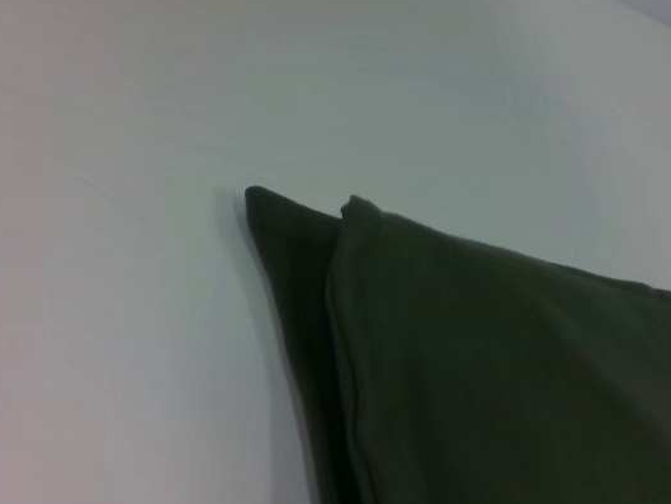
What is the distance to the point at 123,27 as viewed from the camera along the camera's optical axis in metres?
0.375

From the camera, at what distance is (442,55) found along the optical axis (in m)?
0.551

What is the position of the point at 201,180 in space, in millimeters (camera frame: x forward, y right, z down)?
(318, -56, -29)

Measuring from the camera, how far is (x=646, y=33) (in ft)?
3.008

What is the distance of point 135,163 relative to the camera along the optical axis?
306 millimetres

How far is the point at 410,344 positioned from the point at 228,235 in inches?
3.23

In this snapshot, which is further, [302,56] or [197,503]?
[302,56]

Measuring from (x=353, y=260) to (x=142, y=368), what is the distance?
10.3cm

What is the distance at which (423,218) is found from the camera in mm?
378

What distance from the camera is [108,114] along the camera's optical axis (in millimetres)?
320

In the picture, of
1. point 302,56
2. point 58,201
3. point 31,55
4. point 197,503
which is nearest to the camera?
point 197,503

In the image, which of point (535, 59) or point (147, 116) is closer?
point (147, 116)

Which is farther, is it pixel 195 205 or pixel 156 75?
pixel 156 75

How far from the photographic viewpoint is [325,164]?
1.222ft

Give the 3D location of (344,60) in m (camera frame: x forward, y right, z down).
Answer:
(0.469, 0.005, -0.117)

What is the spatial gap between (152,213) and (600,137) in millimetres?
403

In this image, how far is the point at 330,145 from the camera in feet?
1.272

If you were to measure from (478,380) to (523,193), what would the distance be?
0.185 meters

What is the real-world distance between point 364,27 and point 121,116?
0.244 metres

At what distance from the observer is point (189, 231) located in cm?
29.3

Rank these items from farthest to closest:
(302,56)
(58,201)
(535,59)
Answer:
(535,59) > (302,56) > (58,201)

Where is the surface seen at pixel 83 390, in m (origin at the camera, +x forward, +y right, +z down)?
(0.222, -0.072, 0.040)

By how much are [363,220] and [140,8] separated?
17.2 centimetres
